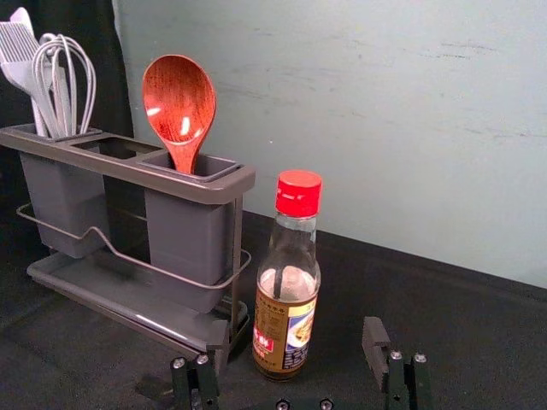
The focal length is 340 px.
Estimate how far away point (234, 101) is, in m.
0.812
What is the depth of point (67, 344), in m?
0.290
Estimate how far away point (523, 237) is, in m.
0.677
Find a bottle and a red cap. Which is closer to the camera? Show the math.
Bottle: pixel (289, 275), depth ≈ 23.1 cm
Red cap: pixel (299, 185), depth ≈ 21.0 cm
Depths: 21.0 < 23.1
Closer: red cap
